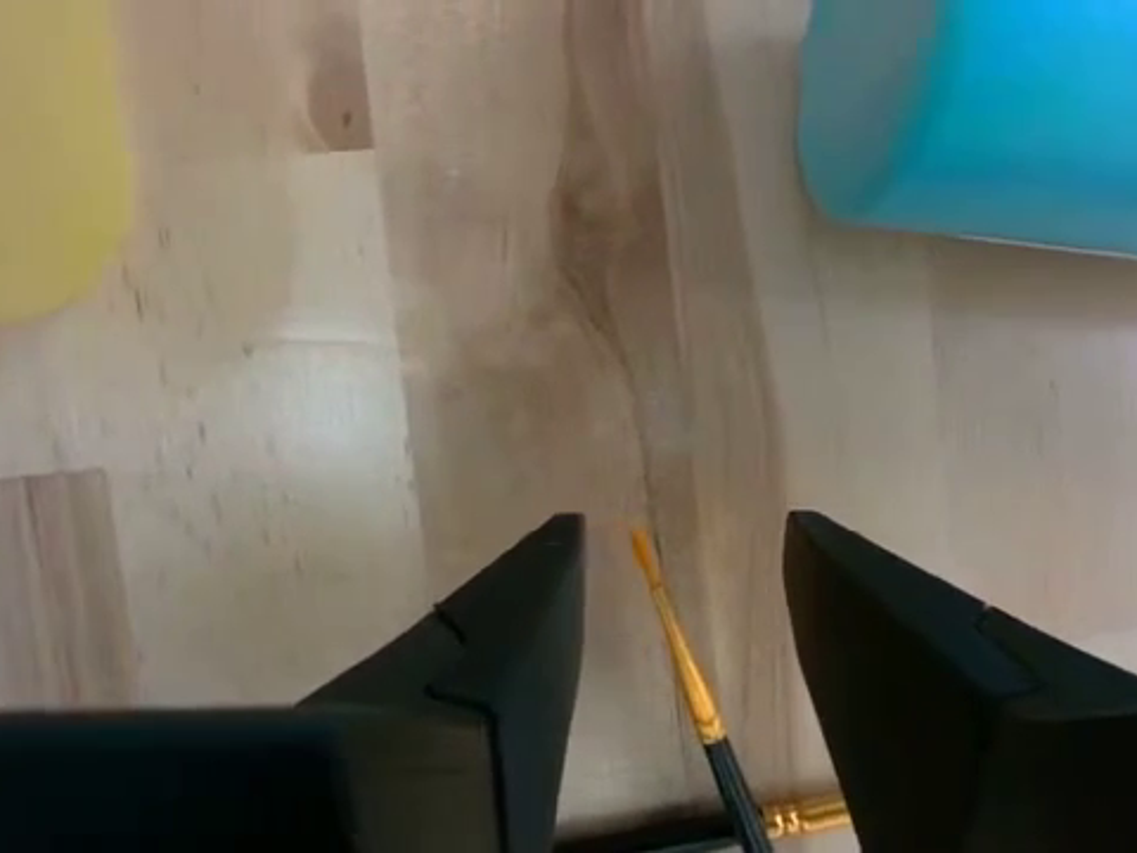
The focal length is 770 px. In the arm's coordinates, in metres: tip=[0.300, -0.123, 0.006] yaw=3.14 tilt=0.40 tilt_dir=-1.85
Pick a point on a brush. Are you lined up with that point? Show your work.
Brush: pixel (681, 652)
Going straight down, the gripper lands at: (681, 537)
Error right in the picture: about 0.000 m
Error up in the picture: about -0.019 m
Picture right, in the arm's axes = (cos(yaw), sin(yaw)) = (cos(3.14), sin(3.14)) = (-1.000, 0.002)
Picture up, in the arm's axes = (-sin(yaw), cos(yaw)) = (-0.002, -1.000)
Move = error right * picture right + error up * picture up = 0.000 * (-1.000, 0.002) + (-0.019) * (-0.002, -1.000) = (0.000, 0.019) m
New position = tip + move = (0.300, -0.123) + (0.000, 0.019) = (0.300, -0.104) m
Length of the move = sqrt(0.000^2 + 0.019^2) = 0.019 m
Lined up (within 0.02 m)? 0.019 < 0.02, so yes
